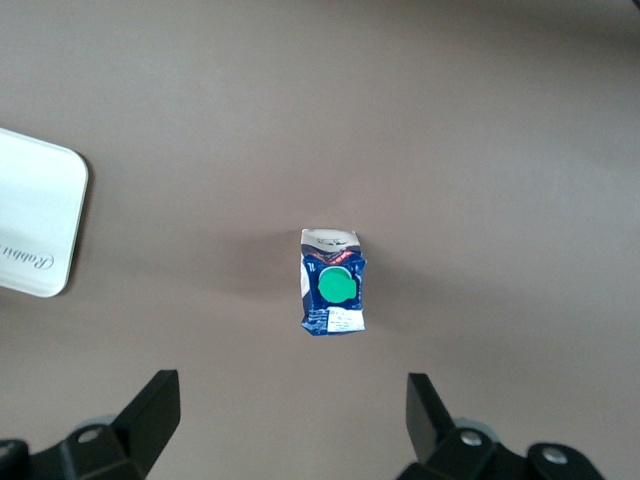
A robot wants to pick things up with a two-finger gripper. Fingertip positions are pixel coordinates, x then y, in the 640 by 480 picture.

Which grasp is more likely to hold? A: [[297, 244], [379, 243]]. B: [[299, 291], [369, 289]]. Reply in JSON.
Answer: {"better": "B", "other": "misses"}

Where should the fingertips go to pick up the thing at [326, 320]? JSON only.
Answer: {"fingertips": [[299, 290], [370, 290]]}

